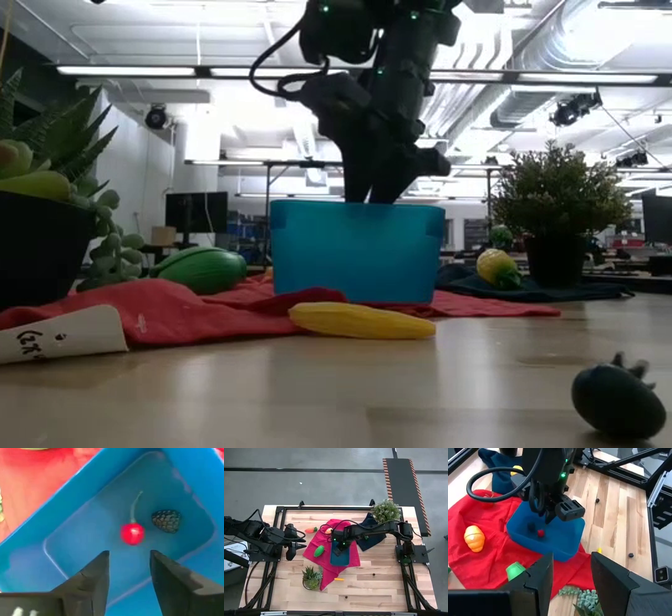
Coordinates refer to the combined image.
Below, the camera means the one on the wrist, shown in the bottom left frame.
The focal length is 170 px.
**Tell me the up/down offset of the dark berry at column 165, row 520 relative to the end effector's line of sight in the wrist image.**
Go 0.6 cm up.

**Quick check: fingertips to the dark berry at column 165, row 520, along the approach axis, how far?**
About 5.9 cm along the axis.

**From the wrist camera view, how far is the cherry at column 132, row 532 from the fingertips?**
That's about 5.4 cm.

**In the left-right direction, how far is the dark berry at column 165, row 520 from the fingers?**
Maybe 3.7 cm right.

